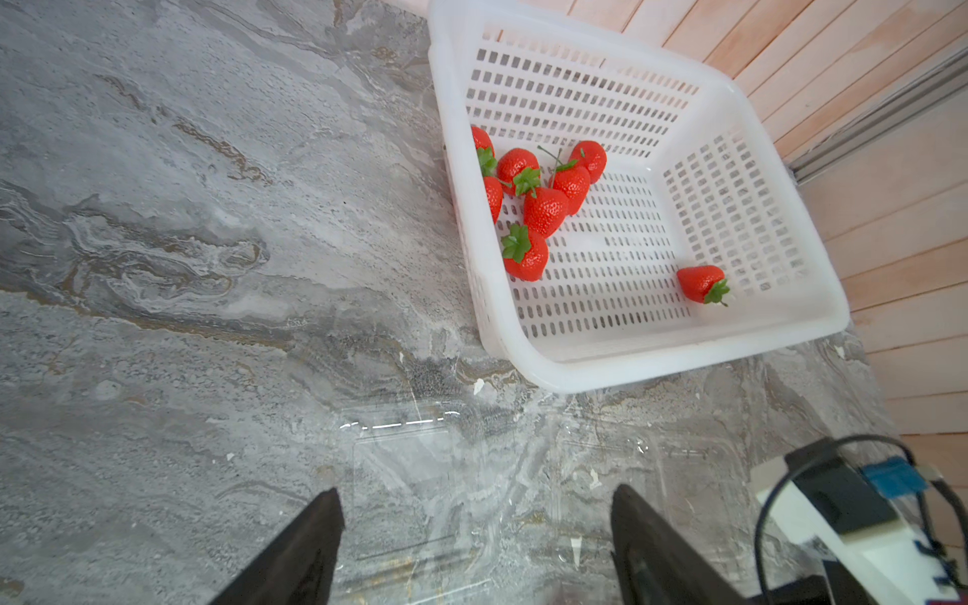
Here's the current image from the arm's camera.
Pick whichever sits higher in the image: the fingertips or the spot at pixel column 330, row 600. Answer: the fingertips
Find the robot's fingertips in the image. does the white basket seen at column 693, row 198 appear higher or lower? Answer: higher
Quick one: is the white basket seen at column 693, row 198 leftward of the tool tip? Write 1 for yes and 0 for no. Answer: 0
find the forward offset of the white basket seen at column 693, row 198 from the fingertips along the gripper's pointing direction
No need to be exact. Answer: about 32 cm
